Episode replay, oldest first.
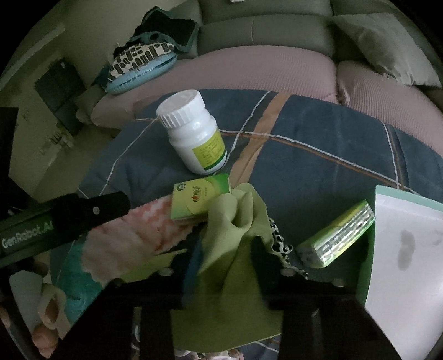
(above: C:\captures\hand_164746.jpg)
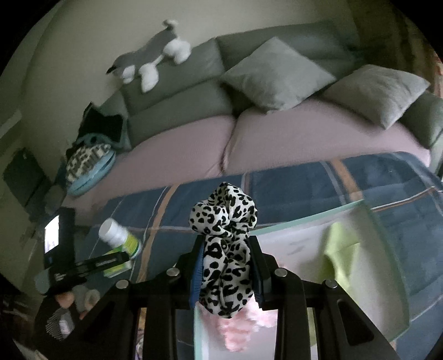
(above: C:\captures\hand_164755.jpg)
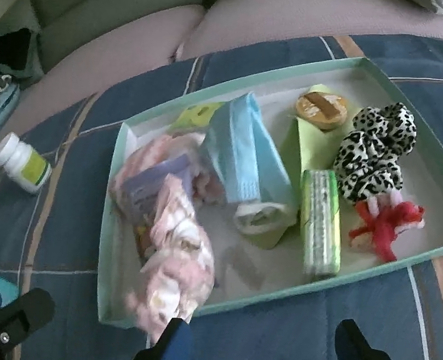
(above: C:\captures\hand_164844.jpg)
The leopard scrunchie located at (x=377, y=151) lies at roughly 197 millimeters from the camera.
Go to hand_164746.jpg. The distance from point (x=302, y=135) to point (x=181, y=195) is 169 millimeters.
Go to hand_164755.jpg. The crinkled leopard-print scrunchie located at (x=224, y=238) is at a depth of 110 millimeters.
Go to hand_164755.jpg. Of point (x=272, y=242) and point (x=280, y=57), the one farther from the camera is point (x=280, y=57).
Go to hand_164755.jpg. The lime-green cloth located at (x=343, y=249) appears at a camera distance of 199 millimeters.
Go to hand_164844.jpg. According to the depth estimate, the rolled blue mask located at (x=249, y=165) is 183 millimeters from the camera.
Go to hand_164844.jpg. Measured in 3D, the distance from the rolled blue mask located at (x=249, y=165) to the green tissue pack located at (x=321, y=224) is 61 millimeters.
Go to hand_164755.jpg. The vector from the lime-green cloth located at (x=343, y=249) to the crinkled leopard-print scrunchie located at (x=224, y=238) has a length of 206 millimeters.
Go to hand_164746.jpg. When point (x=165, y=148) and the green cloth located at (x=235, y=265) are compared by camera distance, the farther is point (x=165, y=148).
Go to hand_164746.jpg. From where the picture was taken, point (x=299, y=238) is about 143 millimeters away.
